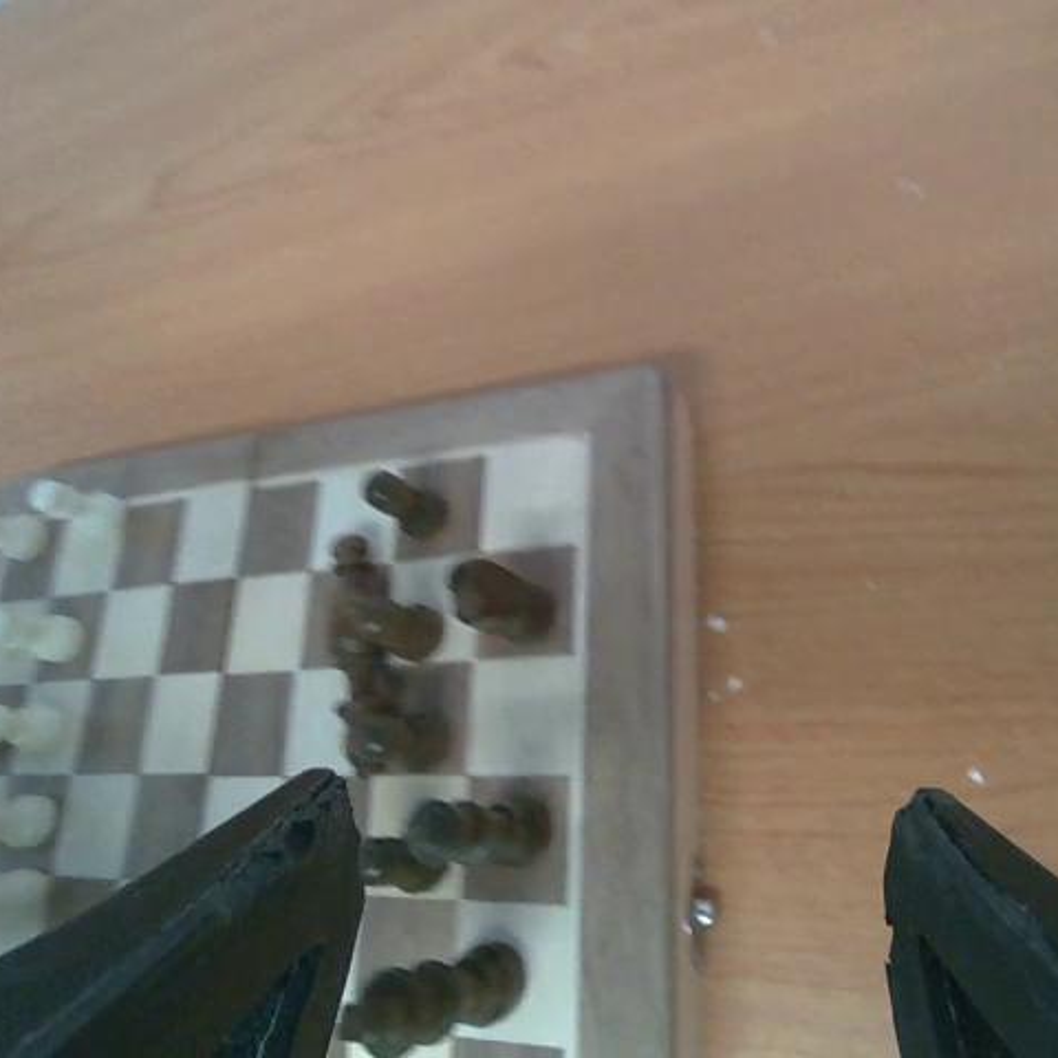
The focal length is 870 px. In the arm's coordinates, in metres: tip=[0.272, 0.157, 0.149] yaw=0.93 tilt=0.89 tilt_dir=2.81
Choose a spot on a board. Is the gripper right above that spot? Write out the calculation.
Board: at (201, 693)
Where the gripper would land: (832, 831)
Gap right in the picture ≈ -0.185 m
Gap up in the picture ≈ 0.041 m
Picture right, in the arm's axes = (cos(yaw), sin(yaw)) = (cos(0.93), sin(0.93)) = (0.598, 0.802)
Picture up, in the arm's axes = (-sin(yaw), cos(yaw)) = (-0.802, 0.598)
Move = gap right × picture right + gap up × picture up = -0.185 × (0.598, 0.802) + 0.041 × (-0.802, 0.598) = (-0.144, -0.124) m
Target = tip + move = (0.272, 0.157) + (-0.144, -0.124) = (0.128, 0.033) m
Length of the move = √((-0.144)² + (-0.124)²) = 0.190 m
Lined up (within 0.02 m)? 0.190 ≥ 0.02, so no
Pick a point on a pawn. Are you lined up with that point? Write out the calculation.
Pawn: at (18, 534)
Where the gripper would land: (832, 831)
Gap right in the picture ≈ -0.277 m
Gap up in the picture ≈ 0.102 m
Picture right, in the arm's axes = (cos(yaw), sin(yaw)) = (cos(0.93), sin(0.93)) = (0.598, 0.802)
Picture up, in the arm's axes = (-sin(yaw), cos(yaw)) = (-0.802, 0.598)
Move = gap right × picture right + gap up × picture up = -0.277 × (0.598, 0.802) + 0.102 × (-0.802, 0.598) = (-0.247, -0.161) m
Target = tip + move = (0.272, 0.157) + (-0.247, -0.161) = (0.025, -0.004) m
Length of the move = √((-0.247)² + (-0.161)²) = 0.295 m
Lined up (within 0.02 m)? 0.295 ≥ 0.02, so no
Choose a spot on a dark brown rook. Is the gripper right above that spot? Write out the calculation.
Dark brown rook: at (510, 607)
Where the gripper would land: (832, 831)
Gap right in the picture ≈ -0.065 m
Gap up in the picture ≈ 0.051 m
Picture right, in the arm's axes = (cos(yaw), sin(yaw)) = (cos(0.93), sin(0.93)) = (0.598, 0.802)
Picture up, in the arm's axes = (-sin(yaw), cos(yaw)) = (-0.802, 0.598)
Move = gap right × picture right + gap up × picture up = -0.065 × (0.598, 0.802) + 0.051 × (-0.802, 0.598) = (-0.080, -0.022) m
Target = tip + move = (0.272, 0.157) + (-0.080, -0.022) = (0.192, 0.135) m
Length of the move = √((-0.080)² + (-0.022)²) = 0.083 m
Lined up (within 0.02 m)? 0.083 ≥ 0.02, so no
